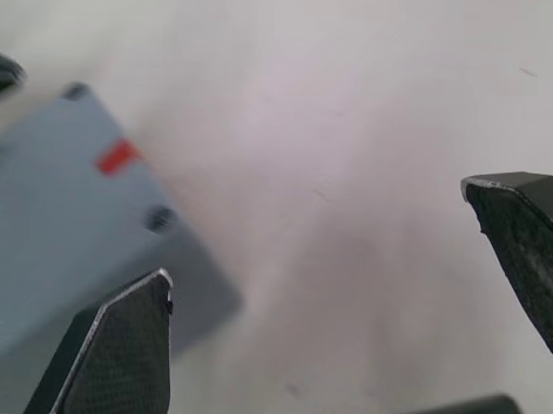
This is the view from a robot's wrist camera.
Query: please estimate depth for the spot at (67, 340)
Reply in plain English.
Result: Roughly 2.9 inches from the viewpoint.
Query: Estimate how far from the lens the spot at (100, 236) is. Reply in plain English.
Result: Its depth is about 4.3 inches.
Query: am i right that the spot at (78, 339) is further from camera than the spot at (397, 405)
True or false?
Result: False.
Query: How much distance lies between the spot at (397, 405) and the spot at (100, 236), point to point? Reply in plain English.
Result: roughly 3.5 inches
